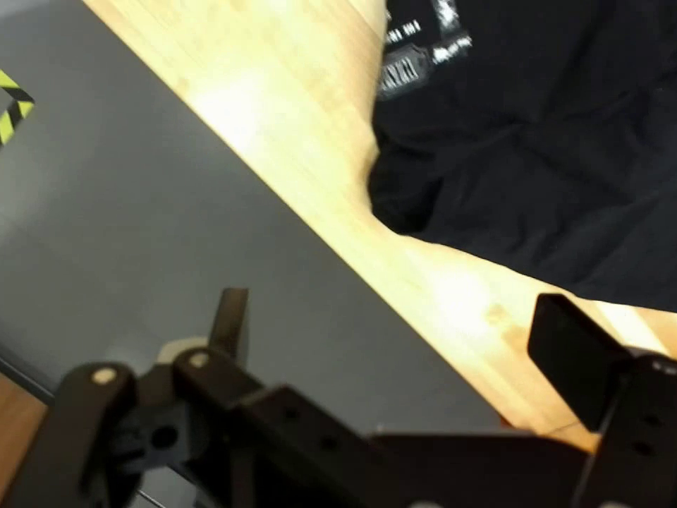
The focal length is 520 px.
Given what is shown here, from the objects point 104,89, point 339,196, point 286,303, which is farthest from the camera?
point 286,303

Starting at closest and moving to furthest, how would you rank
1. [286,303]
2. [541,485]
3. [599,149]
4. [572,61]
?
1. [541,485]
2. [572,61]
3. [599,149]
4. [286,303]

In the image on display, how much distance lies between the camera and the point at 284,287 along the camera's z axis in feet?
5.624

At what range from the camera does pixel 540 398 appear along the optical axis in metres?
0.666

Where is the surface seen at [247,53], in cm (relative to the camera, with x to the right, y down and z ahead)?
(-8.2, -17.9, 45.9)

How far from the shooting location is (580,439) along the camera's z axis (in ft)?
2.299

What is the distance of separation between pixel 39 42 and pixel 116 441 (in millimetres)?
1589

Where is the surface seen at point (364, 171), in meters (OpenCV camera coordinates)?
(0.026, -0.081, 0.516)

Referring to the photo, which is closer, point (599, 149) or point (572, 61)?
point (572, 61)

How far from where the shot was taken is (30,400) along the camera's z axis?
6.535 feet

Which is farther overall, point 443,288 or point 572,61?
point 443,288

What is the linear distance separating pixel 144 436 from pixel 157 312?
183.7cm

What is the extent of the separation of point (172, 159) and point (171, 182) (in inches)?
2.98

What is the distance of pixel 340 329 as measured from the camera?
1786 millimetres

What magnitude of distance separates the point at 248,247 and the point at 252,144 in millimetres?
1158

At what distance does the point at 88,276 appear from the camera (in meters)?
1.769

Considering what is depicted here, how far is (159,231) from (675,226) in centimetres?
143.6

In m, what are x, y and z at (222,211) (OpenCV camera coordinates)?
(-0.360, -0.132, 1.579)

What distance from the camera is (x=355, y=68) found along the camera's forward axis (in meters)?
0.463

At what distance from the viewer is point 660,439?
0.296 feet

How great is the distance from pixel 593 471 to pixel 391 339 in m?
1.731

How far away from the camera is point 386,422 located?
2.012 metres

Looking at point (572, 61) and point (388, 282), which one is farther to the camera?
point (388, 282)
